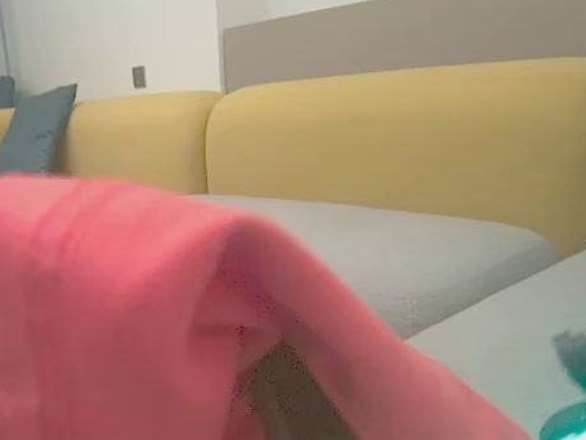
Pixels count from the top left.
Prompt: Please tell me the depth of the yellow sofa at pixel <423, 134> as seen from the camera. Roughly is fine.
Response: Depth: 1.7 m.

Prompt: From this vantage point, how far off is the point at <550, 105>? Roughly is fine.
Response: Depth: 1.5 m.

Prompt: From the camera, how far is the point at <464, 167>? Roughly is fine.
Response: It's 1.6 m away.

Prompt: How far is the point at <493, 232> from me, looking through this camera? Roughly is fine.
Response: Roughly 1.4 m from the viewpoint.

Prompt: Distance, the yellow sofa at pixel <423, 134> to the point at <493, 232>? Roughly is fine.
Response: 0.4 m

